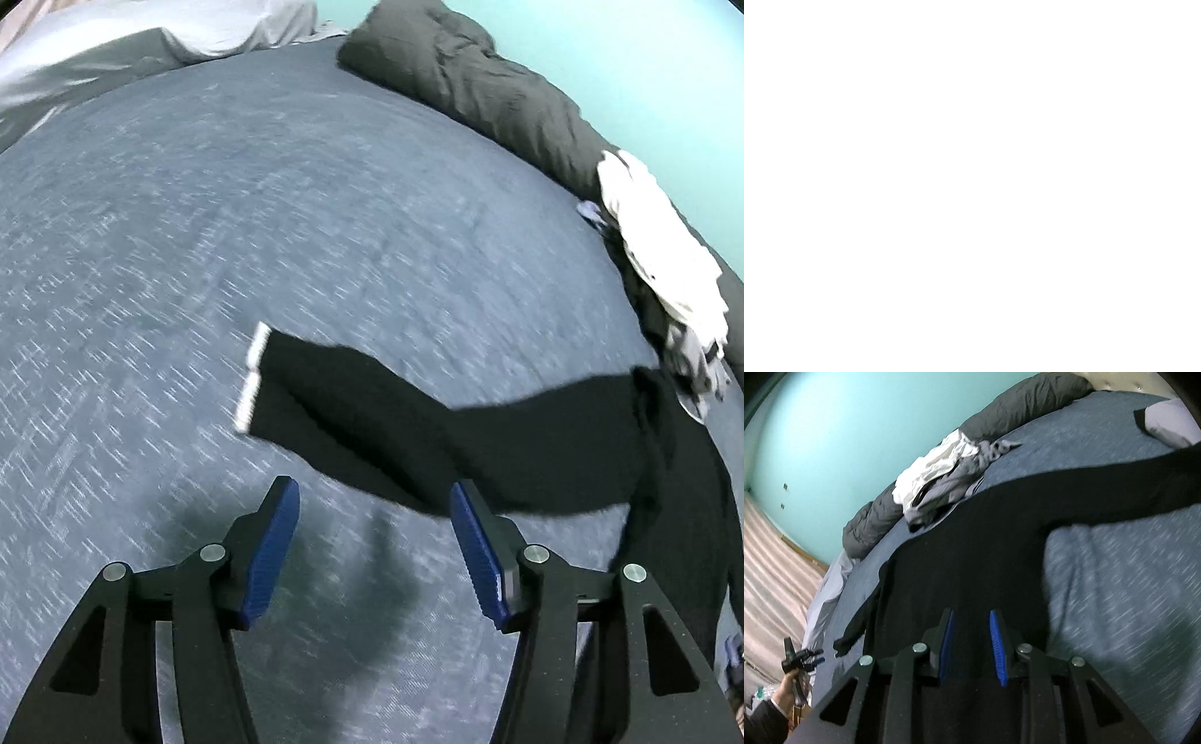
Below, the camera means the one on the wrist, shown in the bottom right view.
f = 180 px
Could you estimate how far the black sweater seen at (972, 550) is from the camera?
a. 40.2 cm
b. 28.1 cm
b.
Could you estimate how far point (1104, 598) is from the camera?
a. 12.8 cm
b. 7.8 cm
a.
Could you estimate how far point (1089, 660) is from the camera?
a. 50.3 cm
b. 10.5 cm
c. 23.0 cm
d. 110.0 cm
b.
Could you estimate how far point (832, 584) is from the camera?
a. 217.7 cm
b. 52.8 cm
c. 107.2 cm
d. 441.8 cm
c.
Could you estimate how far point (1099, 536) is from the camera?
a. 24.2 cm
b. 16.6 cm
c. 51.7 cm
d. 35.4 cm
b.
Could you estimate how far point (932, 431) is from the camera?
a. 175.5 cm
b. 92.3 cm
b.
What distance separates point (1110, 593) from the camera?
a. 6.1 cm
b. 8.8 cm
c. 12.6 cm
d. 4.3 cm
c.
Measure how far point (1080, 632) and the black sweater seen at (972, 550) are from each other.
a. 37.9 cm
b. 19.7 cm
b.
